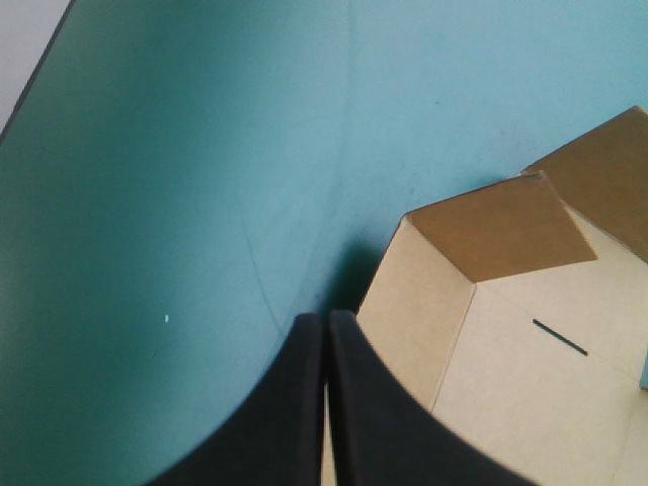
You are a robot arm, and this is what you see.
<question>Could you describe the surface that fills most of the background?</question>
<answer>It is a plain teal-green surface with a few faint marks.</answer>
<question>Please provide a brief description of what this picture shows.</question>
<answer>The picture shows an open brown cardboard box on a teal-green surface, with the dark jaws of a gripper at the bottom edge.</answer>
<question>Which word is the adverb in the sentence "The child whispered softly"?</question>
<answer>The adverb is "softly".</answer>
<question>Next: depth of the box at (486,228) minus depth of the point at (55,399). Measure in centimeters.</question>
<answer>About 4.4 centimetres.</answer>
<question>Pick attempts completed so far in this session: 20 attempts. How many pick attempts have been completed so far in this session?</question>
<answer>A total of 20 attempts have been completed.</answer>
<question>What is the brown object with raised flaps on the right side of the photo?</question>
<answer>It is an open cardboard box.</answer>
